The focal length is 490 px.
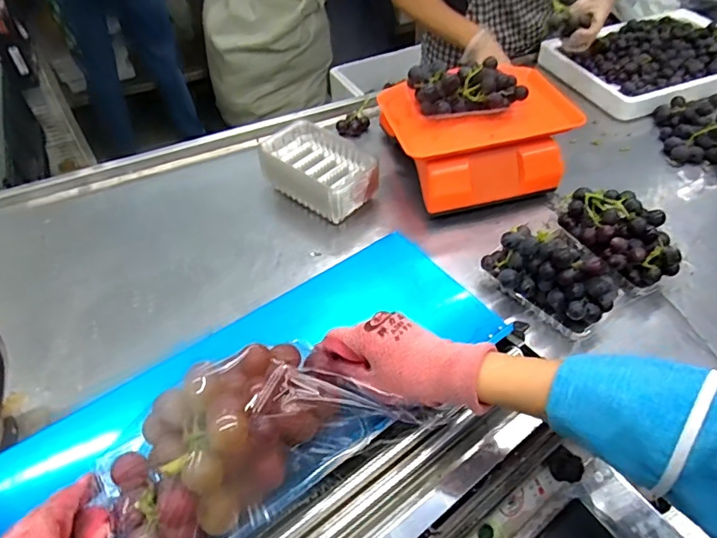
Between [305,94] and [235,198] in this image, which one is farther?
[305,94]

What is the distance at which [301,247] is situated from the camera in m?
0.799

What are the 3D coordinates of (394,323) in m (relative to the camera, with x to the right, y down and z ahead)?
(0.028, 0.043, 0.387)

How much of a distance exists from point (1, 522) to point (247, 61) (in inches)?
88.78

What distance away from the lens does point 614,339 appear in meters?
0.671

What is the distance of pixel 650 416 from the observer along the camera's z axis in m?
0.291

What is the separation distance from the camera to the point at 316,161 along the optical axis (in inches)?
34.45

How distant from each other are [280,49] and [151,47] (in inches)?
21.43

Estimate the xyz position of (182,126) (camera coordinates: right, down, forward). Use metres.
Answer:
(-0.792, -0.643, 2.240)

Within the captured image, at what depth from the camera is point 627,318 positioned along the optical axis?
0.686 m

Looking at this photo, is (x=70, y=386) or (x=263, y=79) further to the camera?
(x=263, y=79)

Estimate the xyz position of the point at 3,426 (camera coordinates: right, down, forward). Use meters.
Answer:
(-0.409, 0.182, 0.578)

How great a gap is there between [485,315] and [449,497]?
0.177 m

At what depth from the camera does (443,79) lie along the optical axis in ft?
2.571

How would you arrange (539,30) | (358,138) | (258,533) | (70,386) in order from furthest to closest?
(539,30) > (358,138) > (70,386) > (258,533)

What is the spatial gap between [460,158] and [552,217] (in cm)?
17.8

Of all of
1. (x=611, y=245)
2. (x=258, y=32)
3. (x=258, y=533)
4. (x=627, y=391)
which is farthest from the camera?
(x=258, y=32)

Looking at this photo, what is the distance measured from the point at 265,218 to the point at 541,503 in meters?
0.599

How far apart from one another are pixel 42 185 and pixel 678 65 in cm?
139.6

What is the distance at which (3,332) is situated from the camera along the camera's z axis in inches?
26.89

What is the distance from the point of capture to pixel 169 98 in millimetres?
2181

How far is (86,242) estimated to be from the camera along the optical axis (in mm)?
794

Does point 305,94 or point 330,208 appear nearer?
point 330,208
